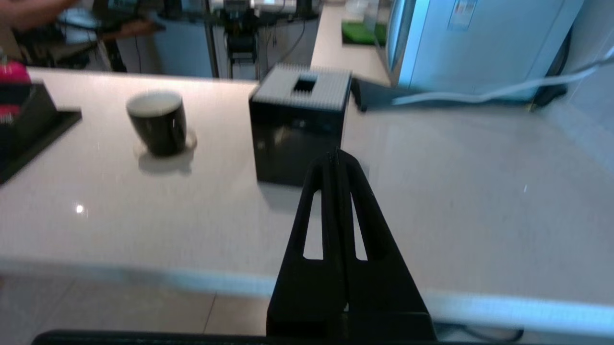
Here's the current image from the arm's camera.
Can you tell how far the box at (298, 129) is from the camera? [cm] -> 42.6 centimetres.
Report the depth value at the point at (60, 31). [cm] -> 141.7 centimetres.
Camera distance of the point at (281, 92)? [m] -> 0.422 metres.
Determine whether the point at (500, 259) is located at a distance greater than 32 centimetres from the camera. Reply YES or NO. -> YES.
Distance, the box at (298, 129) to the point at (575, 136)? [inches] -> 23.9 inches.
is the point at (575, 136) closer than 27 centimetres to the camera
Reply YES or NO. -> NO.
